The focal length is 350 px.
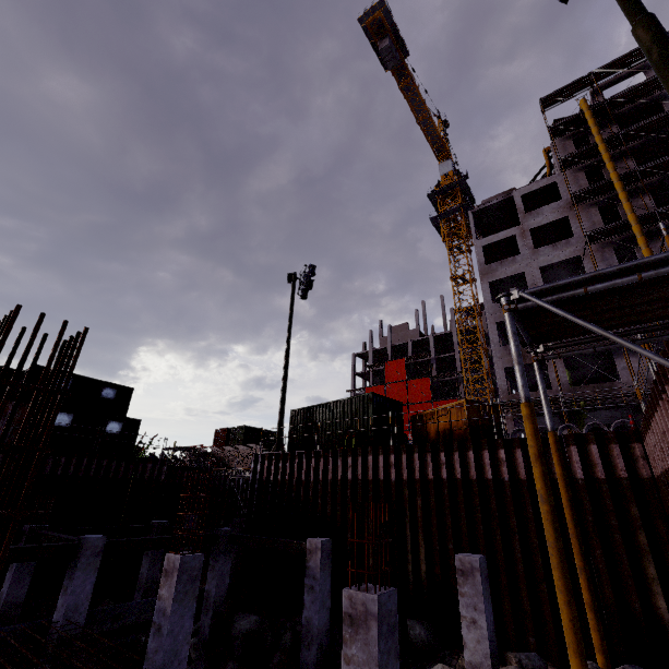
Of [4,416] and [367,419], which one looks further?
[4,416]

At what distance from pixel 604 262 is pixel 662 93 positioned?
1532 cm

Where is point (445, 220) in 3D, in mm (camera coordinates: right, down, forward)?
(16266, -16468, 50510)

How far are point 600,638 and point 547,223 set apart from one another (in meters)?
33.1

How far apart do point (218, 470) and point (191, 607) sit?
23.7 meters

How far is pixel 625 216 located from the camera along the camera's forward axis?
85.3 ft

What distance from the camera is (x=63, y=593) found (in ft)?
33.2

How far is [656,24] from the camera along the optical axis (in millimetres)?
5766

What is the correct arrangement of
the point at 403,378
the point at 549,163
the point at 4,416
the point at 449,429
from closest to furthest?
the point at 449,429, the point at 4,416, the point at 549,163, the point at 403,378

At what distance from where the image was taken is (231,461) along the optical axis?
3624cm

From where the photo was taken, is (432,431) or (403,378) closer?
(432,431)

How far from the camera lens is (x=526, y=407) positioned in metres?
2.77

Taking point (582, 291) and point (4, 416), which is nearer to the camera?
point (582, 291)

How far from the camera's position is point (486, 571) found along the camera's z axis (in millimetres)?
8831

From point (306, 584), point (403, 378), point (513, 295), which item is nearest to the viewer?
point (513, 295)

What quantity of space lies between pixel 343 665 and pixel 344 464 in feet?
32.3

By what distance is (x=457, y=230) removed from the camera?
51999mm

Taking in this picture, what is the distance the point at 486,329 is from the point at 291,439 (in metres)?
48.2

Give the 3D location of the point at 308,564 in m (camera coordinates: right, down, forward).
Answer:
(-0.83, 7.49, 11.33)

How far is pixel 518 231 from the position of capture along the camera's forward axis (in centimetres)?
3072

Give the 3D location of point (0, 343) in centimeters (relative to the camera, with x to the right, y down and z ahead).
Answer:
(-228, 6, 243)

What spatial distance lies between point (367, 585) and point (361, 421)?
11.0 metres

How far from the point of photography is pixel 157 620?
7.49 meters
